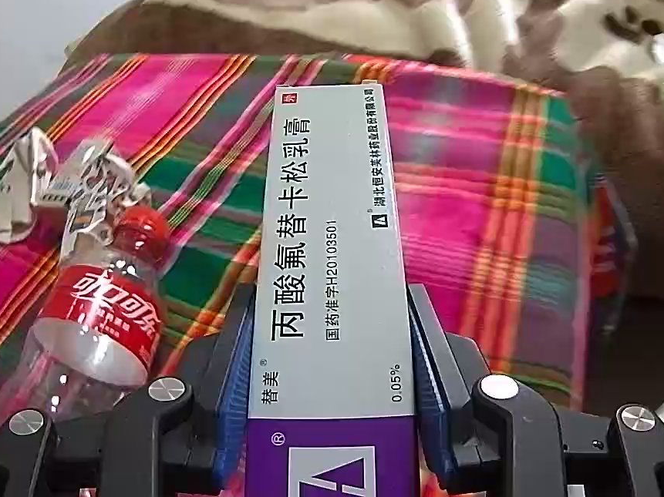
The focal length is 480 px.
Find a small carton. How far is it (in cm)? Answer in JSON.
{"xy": [328, 431], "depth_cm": 8.3}
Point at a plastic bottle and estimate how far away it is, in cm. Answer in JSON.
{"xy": [93, 340], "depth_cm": 17.6}
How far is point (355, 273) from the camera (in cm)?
10.7
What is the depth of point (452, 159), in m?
0.30
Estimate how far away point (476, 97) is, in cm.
35.7
